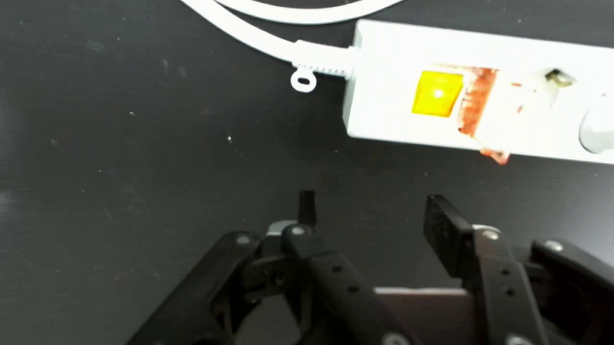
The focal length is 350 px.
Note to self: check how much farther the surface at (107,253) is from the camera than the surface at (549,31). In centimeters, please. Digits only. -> 9.0
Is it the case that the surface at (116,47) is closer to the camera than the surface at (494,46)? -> No.
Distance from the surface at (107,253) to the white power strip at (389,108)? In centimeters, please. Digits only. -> 23.8
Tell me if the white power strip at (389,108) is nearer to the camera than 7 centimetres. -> No.
